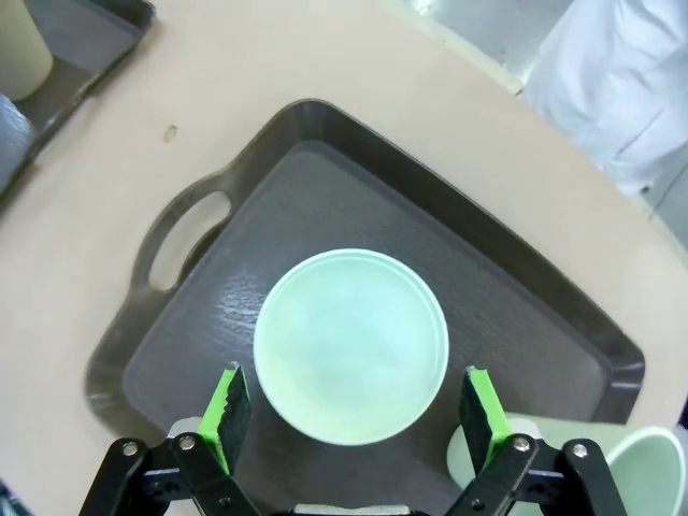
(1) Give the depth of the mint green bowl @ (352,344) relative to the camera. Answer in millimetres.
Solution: About 232 millimetres
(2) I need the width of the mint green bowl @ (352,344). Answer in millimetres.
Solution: About 115 millimetres
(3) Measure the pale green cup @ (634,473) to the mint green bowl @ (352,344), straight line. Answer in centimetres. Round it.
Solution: About 19 centimetres
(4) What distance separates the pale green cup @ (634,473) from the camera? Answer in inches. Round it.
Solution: About 6 inches
